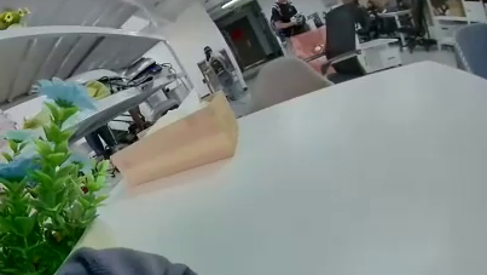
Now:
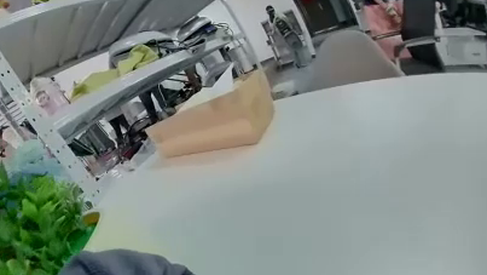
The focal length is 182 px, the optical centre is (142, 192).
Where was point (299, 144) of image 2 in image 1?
[277, 148]
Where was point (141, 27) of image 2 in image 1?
[91, 67]
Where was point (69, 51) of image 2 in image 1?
[20, 87]
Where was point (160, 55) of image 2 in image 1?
[111, 91]
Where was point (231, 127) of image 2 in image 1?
[206, 143]
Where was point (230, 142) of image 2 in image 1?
[205, 158]
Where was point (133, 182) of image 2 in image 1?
[104, 211]
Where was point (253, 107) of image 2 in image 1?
[226, 121]
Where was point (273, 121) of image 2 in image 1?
[239, 137]
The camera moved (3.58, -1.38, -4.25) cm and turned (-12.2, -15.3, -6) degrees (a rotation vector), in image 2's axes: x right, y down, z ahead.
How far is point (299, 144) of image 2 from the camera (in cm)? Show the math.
Same point in image 1: (277, 148)
Lens distortion: too large to triangulate
Depth: about 17.5 cm
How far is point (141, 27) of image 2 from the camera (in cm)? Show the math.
Same point in image 1: (91, 67)
Lens distortion: too large to triangulate
Depth: about 114.4 cm
